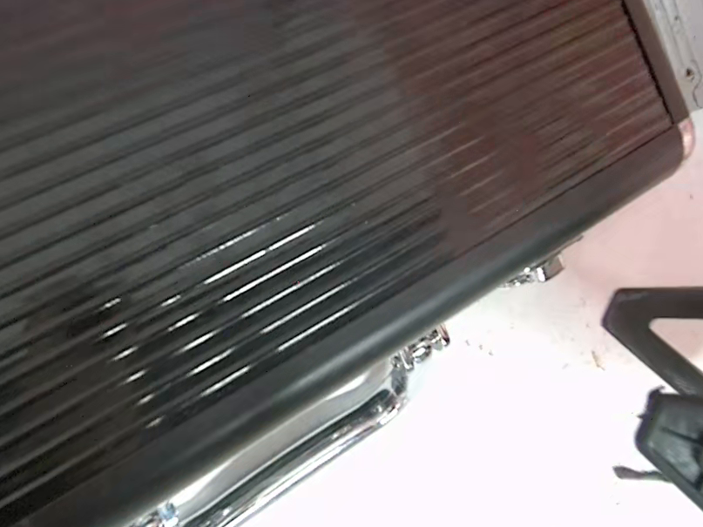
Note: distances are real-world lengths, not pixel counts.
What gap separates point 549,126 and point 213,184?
102mm

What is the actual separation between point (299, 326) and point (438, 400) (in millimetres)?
103

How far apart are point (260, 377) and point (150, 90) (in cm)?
6.6

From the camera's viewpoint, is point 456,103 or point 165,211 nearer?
point 165,211

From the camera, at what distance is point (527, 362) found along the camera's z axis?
244 mm

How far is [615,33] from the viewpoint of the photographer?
192 millimetres

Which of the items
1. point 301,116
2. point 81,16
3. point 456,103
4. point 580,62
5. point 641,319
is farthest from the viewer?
point 641,319

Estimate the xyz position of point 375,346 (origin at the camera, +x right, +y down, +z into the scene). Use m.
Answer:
(0.005, 0.019, 0.146)

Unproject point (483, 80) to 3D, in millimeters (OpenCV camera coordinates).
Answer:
(36, -48, 171)

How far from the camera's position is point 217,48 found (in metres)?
0.135

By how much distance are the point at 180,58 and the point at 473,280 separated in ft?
0.299

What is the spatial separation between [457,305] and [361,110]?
0.177 feet

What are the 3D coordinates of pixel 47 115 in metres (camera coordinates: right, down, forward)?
(-0.065, -0.030, 0.116)

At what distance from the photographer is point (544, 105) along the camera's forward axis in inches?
7.03

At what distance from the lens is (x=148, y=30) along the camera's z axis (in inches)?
5.03

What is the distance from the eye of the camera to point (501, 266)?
16.6cm

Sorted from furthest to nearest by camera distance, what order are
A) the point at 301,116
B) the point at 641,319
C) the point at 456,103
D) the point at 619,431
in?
the point at 619,431, the point at 641,319, the point at 456,103, the point at 301,116

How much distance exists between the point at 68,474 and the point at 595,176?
160 mm

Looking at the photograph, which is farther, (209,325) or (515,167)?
(515,167)

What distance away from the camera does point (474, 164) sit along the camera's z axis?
0.166 m

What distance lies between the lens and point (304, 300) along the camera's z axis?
138 millimetres

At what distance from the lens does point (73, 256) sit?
4.58 inches
